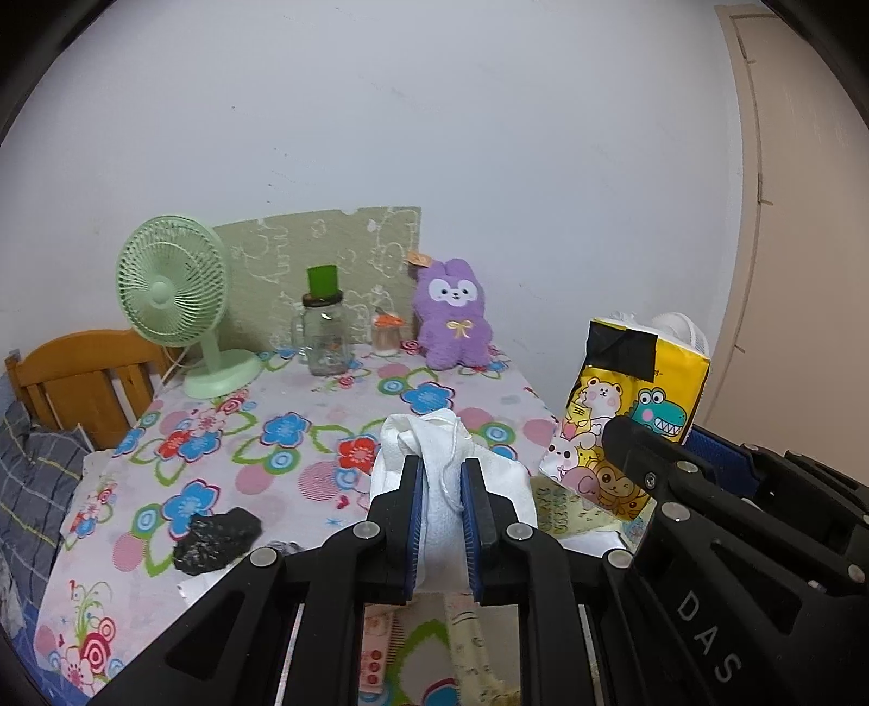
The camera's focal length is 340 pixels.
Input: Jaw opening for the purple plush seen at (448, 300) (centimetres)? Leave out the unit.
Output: 11.6
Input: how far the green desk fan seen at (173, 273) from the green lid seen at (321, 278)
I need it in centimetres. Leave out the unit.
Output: 24.1
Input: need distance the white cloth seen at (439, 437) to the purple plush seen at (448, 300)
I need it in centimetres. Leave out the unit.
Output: 49.1
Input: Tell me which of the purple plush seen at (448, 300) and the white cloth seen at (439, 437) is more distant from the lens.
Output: purple plush
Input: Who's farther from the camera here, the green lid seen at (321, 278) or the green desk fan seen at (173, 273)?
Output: green lid
